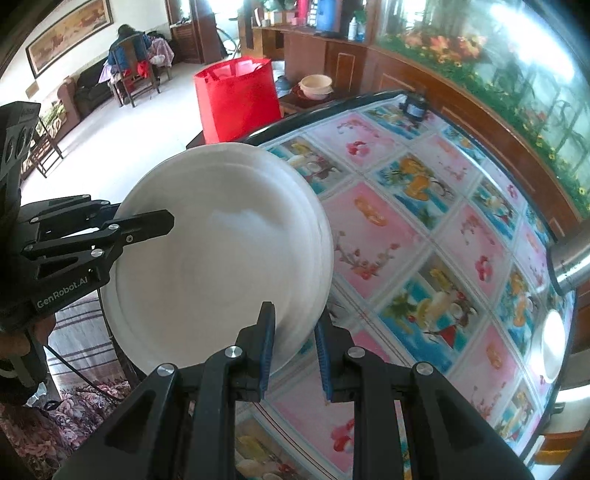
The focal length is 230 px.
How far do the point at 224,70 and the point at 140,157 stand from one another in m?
1.362

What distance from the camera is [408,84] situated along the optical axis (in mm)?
883

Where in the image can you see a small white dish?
(553, 343)

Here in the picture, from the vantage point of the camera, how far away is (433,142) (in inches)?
14.91

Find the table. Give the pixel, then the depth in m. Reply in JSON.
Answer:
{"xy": [424, 236], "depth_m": 0.276}

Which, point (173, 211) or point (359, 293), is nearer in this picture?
point (173, 211)

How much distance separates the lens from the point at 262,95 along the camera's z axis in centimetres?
55.3

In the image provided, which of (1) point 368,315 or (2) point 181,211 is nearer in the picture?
(2) point 181,211

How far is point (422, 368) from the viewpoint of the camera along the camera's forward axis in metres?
0.063

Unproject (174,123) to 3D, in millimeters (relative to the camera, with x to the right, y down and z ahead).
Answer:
(-1090, -1155, 1642)

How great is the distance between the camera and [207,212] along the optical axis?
16.0 centimetres

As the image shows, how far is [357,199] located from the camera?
0.301 metres

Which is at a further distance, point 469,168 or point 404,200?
point 469,168

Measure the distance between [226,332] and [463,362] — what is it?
0.918 ft

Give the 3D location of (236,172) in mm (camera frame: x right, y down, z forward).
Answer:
(-39, -53, 148)

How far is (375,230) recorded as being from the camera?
279 millimetres

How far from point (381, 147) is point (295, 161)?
16.2 centimetres

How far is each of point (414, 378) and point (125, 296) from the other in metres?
0.174

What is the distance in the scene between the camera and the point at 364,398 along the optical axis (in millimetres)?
54
